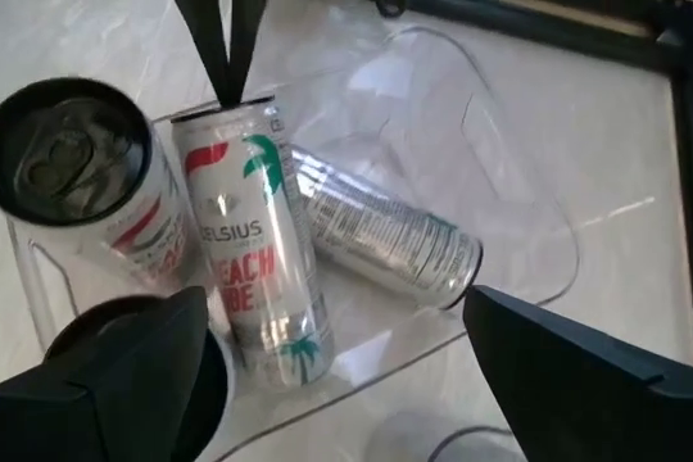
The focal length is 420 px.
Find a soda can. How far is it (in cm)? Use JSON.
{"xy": [230, 140], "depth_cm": 19.5}
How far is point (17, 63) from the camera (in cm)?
31.5
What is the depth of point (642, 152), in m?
0.377
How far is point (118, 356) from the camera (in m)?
0.068
